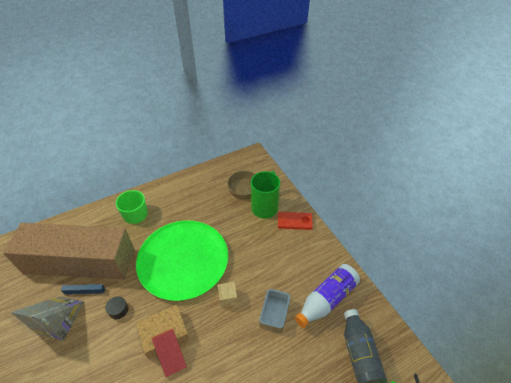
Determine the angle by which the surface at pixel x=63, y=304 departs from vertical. 37°.
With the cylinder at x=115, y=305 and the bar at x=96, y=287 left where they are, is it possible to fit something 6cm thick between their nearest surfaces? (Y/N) N.
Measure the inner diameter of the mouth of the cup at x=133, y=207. 7cm.
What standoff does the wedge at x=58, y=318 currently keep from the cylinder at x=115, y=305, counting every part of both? 6cm.
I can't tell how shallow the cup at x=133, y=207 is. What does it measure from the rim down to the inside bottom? 5cm.
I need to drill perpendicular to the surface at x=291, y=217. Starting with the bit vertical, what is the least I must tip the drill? 0°.
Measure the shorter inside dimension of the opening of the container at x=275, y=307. 5cm.
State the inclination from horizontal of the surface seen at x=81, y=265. 90°.
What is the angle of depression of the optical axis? 49°.
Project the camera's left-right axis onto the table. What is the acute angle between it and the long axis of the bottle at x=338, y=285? 42°.
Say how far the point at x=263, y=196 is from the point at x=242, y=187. 15cm.
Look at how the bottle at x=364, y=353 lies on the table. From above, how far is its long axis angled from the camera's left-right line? 82°.
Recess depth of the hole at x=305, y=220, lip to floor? 1cm.
